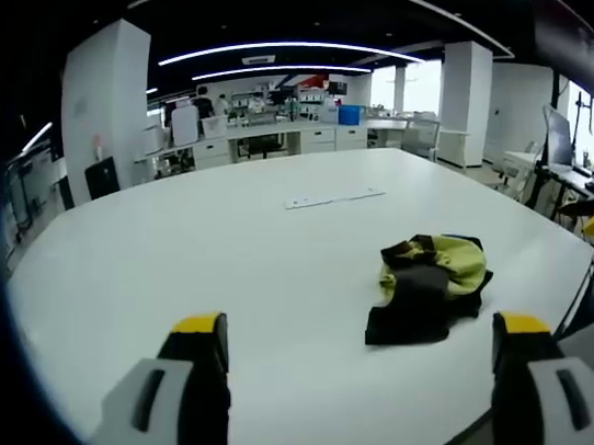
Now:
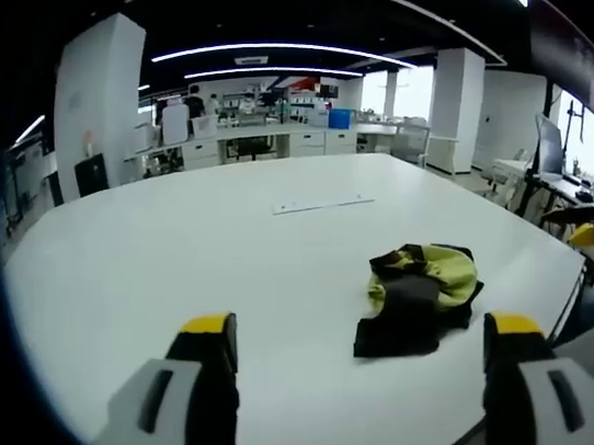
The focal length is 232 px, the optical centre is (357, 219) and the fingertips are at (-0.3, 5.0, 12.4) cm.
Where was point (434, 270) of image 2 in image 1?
[444, 259]
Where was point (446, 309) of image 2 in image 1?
[455, 297]
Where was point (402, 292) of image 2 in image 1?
[412, 281]
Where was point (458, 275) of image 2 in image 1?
[467, 264]
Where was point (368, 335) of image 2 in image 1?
[380, 324]
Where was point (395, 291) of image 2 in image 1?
[405, 280]
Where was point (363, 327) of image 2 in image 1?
[374, 315]
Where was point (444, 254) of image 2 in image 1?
[453, 244]
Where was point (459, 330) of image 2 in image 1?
[469, 319]
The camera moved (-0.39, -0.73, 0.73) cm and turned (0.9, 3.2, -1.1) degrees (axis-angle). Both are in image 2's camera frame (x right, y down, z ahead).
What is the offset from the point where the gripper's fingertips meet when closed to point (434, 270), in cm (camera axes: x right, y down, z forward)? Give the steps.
In image 1: (444, 259)
Lens distortion: small
With the camera's turn undone = (444, 259) rotated by (-0.9, -3.2, 1.1) degrees = (429, 263)
Disparity in y = 263 - 270 = -7 px, too small to triangulate
Estimated depth ≈ 32.1 cm
Right of the camera ≈ 11.3 cm
Down from the camera ≈ 7.4 cm
From the fingertips = (right, down, depth) - fingertips = (11.3, 7.4, 32.1) - (-0.3, 5.0, 12.4) = (11.6, 2.4, 19.7) cm
Between the fingers? no
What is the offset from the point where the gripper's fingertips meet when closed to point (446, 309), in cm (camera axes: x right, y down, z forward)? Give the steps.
In image 1: (455, 297)
Lens distortion: too large to triangulate
Estimated depth ≈ 29.9 cm
Right of the camera ≈ 12.9 cm
Down from the camera ≈ 13.0 cm
From the fingertips = (right, down, depth) - fingertips = (12.9, 13.0, 29.9) - (-0.3, 5.0, 12.4) = (13.2, 8.0, 17.5) cm
Between the fingers? no
